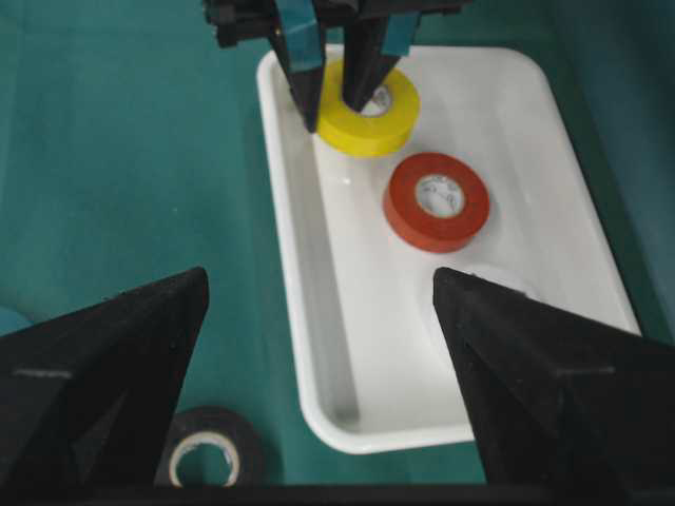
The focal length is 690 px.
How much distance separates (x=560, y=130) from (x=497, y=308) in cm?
41.6

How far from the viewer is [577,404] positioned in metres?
0.084

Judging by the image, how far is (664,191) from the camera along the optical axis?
493 mm

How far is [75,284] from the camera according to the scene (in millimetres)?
411

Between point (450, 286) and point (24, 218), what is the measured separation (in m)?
0.358

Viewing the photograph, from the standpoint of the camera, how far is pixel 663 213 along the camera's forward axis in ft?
1.614

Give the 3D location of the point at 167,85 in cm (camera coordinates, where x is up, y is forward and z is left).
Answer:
(12.8, 49.3, 11.9)

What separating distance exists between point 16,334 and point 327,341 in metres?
0.325

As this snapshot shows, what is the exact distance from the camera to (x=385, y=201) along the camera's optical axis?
474 millimetres

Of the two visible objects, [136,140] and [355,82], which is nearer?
[355,82]

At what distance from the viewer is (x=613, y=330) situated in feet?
0.346

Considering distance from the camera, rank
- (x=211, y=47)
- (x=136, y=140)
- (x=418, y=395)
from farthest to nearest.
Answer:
(x=211, y=47)
(x=136, y=140)
(x=418, y=395)

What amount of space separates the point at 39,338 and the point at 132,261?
333 millimetres

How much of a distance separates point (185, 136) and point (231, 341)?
0.154 m

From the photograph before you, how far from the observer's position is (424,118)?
0.526 meters

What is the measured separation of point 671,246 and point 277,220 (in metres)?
0.281

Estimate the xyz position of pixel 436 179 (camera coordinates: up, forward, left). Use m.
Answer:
(0.059, 0.480, -0.072)

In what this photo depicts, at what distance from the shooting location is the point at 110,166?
453 mm

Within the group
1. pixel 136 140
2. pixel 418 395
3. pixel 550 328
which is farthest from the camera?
pixel 136 140

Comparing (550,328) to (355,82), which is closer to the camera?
(550,328)

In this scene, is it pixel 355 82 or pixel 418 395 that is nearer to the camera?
pixel 355 82

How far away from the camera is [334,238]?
0.461 meters

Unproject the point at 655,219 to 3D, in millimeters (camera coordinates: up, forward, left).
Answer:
(32, 497, -234)
